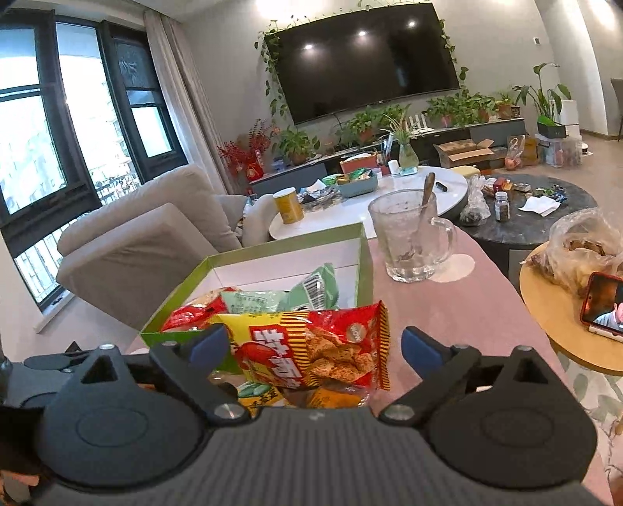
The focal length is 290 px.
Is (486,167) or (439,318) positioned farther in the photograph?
(486,167)

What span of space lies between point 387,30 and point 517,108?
4.663 ft

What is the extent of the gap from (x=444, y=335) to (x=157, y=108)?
269.8cm

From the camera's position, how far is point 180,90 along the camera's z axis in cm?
199.7

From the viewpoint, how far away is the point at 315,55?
210.7 cm

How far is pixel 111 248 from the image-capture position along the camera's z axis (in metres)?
0.598

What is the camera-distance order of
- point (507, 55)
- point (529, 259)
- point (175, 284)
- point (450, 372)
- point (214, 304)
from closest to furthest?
point (450, 372), point (214, 304), point (529, 259), point (175, 284), point (507, 55)

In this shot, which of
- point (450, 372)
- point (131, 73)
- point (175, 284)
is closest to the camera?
point (450, 372)

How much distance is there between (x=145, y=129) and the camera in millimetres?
1888

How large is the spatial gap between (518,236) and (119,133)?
7.581 ft

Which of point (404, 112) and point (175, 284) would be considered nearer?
point (175, 284)

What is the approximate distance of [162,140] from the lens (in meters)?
2.108

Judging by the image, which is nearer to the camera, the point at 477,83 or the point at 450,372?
the point at 450,372

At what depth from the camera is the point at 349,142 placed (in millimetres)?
2426

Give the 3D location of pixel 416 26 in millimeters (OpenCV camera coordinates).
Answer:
(903, -2084, 1875)

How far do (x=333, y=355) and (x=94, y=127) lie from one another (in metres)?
2.024

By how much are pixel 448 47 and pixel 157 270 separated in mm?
2845

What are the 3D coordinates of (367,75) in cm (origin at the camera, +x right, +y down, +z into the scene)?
(44.9, -159.8, 216.6)

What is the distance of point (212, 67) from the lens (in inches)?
86.46

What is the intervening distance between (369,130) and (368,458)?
2.577m

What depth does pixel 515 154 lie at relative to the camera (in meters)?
1.957

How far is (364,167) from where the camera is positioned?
4.188 feet

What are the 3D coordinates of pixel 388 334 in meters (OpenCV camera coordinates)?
(0.058, 0.063, 0.226)
